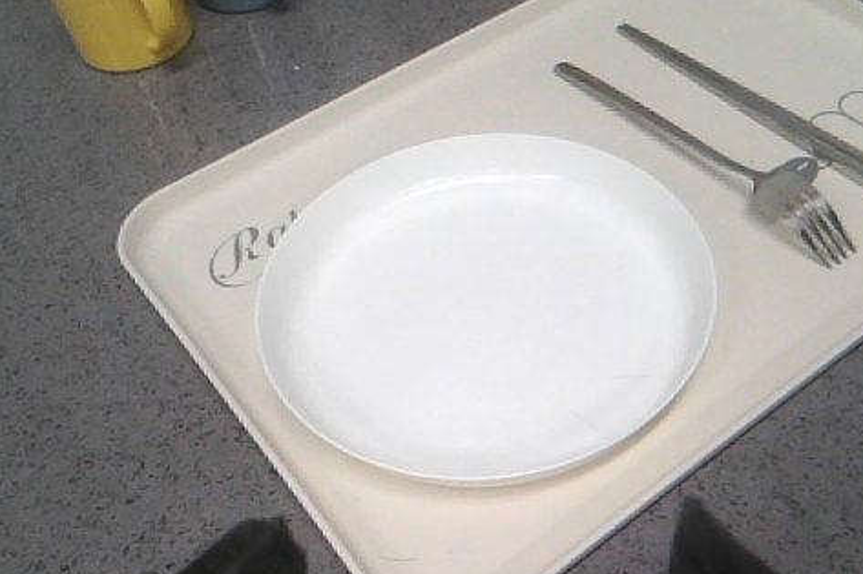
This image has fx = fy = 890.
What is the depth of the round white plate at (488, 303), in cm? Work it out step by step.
Physical span ≈ 18.3 cm
Edges: (258, 308), (714, 308)
Apparent span = 714 - 258 = 456 px
Depth = focal length × physical span / apparent span = 890 × 18.3 / 456 = 35.7 cm
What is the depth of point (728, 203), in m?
0.405
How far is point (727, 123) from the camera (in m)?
0.439
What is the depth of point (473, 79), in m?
0.479
